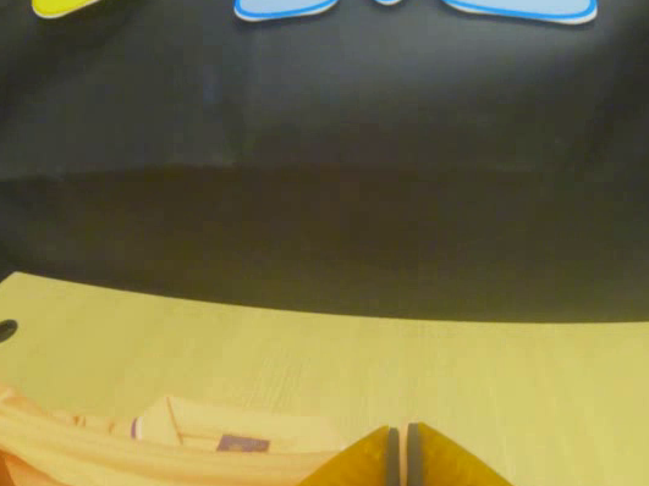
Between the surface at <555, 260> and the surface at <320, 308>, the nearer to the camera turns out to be the surface at <555, 260>.
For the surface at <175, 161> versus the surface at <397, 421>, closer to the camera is the surface at <397, 421>.
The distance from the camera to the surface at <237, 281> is 431 mm.
